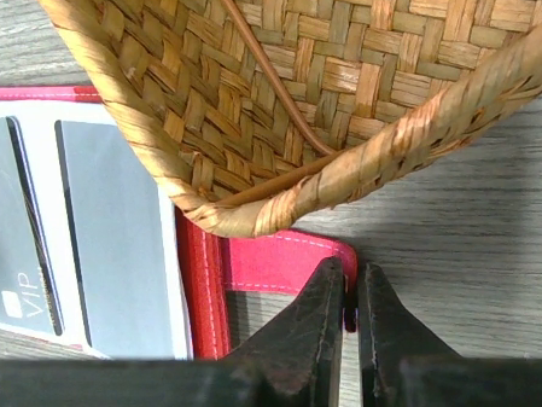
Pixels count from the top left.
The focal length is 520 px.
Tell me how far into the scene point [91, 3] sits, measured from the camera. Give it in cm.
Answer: About 10.5 cm.
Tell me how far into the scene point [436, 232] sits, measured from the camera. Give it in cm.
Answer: About 13.4 cm.
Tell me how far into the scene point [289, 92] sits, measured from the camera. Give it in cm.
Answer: About 14.2 cm.
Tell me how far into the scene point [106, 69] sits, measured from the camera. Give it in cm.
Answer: About 9.7 cm.
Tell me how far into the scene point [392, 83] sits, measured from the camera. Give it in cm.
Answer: About 12.8 cm.
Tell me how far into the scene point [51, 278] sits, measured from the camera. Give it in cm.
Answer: About 20.9 cm.
